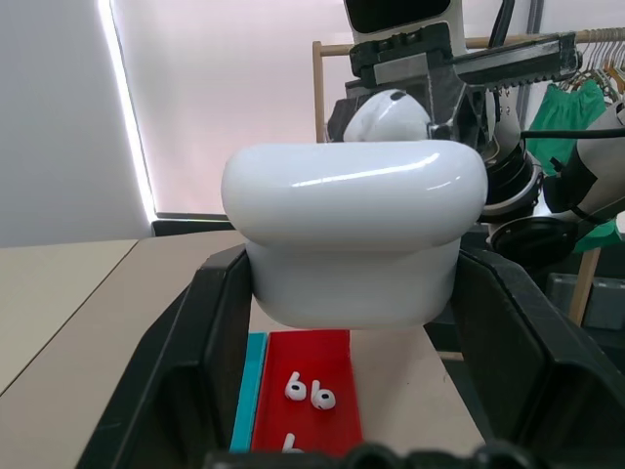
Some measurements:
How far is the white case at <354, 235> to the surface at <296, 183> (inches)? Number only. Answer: 0.6
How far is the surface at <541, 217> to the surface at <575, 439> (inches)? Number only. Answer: 11.8
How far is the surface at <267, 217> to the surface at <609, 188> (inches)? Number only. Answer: 12.5
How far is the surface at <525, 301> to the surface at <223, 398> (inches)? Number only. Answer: 2.2
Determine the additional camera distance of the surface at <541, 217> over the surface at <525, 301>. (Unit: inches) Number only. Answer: 9.8
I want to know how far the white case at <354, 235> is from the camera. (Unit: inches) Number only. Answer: 3.0
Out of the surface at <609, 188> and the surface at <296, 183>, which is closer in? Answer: surface at <296, 183>
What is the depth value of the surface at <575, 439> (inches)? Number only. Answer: 2.4
